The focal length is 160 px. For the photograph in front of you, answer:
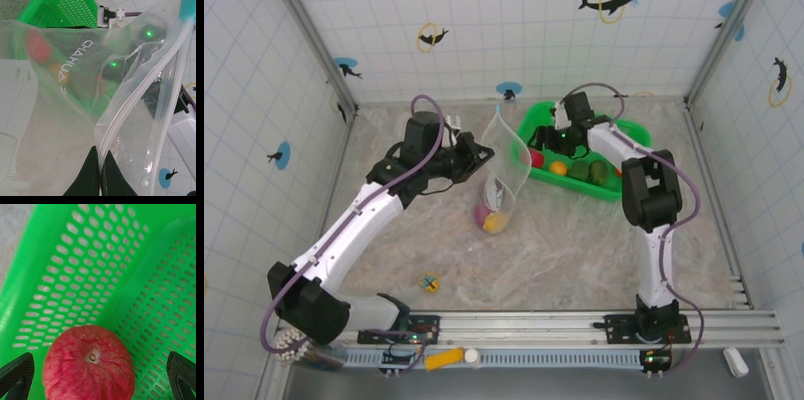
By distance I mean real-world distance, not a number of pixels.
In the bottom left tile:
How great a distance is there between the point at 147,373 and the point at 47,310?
0.102 meters

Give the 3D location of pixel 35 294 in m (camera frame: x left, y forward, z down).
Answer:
(0.042, 0.107, -0.005)

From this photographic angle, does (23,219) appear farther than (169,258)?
Yes

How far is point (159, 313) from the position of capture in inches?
5.49

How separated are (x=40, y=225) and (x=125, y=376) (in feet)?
0.358

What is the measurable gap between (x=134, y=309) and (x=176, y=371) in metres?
0.076

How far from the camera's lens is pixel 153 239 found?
134 mm

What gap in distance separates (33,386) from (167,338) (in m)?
0.125

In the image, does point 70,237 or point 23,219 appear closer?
point 70,237

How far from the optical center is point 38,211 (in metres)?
0.090

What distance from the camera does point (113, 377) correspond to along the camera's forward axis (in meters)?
0.104

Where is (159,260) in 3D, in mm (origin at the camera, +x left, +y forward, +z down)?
(-54, 142, -36)

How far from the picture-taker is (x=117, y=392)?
0.102m

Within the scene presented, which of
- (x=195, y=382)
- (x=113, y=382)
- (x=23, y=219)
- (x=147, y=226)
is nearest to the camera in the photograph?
(x=195, y=382)

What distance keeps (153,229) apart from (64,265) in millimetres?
76

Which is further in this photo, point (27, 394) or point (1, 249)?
point (1, 249)

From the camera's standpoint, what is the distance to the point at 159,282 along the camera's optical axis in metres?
0.141

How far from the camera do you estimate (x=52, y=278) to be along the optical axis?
109 mm

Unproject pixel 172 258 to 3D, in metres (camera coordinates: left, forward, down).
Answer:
(-0.064, 0.136, -0.037)

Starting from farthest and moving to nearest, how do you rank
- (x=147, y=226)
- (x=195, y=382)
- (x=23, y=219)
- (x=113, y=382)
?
(x=23, y=219) > (x=147, y=226) > (x=113, y=382) > (x=195, y=382)

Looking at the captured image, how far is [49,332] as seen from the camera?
13.0 centimetres

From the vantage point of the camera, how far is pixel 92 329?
0.126 meters

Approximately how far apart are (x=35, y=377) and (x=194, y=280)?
0.513 feet
